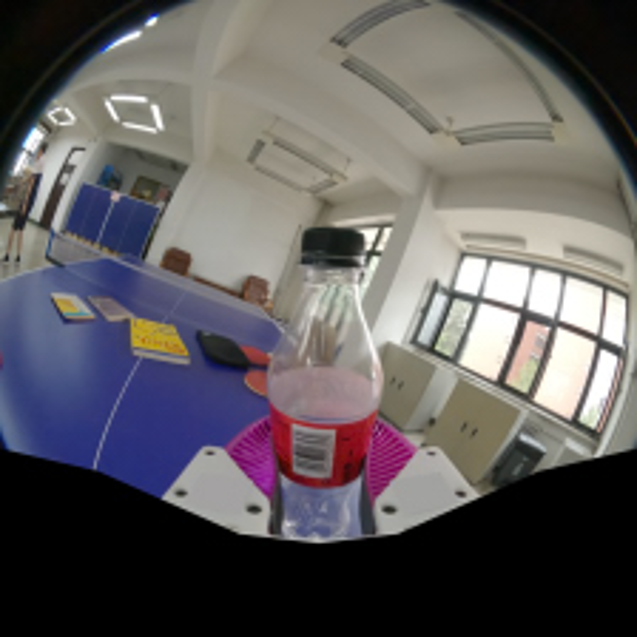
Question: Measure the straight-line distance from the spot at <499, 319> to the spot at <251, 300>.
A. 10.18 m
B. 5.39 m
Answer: B

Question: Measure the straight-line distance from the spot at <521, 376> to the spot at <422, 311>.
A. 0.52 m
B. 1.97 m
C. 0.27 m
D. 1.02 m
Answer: B

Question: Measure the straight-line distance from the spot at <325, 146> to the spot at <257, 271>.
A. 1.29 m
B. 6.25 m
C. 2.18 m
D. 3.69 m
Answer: D

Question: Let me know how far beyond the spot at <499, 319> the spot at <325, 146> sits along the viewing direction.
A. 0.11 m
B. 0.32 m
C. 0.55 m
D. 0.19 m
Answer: C

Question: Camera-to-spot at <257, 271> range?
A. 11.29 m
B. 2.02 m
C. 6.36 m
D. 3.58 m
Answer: C

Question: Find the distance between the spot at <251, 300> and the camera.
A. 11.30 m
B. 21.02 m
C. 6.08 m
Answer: C

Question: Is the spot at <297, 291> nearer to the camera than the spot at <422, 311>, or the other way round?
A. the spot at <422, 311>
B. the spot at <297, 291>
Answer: A

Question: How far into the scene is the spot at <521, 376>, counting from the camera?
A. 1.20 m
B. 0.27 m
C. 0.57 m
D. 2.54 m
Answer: D

